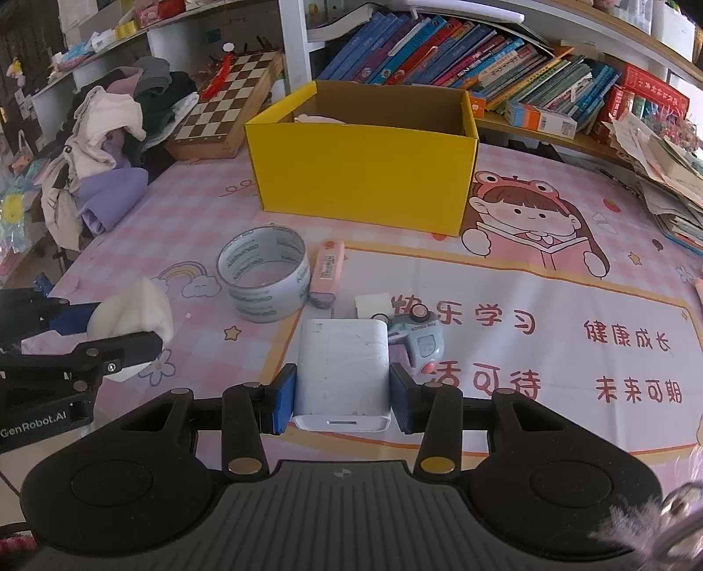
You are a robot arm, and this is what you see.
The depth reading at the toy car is 22.0 centimetres.
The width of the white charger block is 3.6 centimetres.
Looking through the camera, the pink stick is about 29.6 centimetres away.
